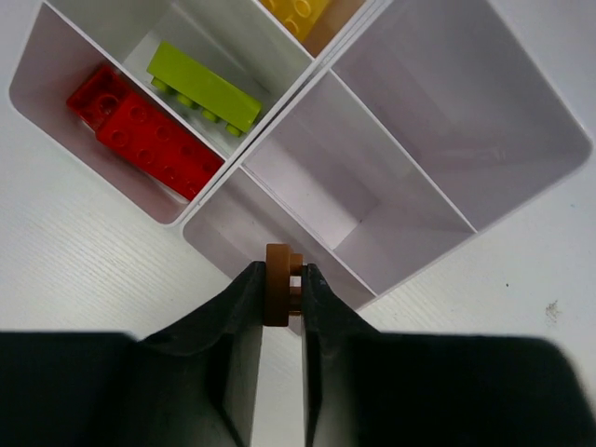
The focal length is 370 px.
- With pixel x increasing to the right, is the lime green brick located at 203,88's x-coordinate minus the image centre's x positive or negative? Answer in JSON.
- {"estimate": "negative"}
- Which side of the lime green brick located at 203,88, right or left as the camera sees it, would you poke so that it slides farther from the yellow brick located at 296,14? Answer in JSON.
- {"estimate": "right"}
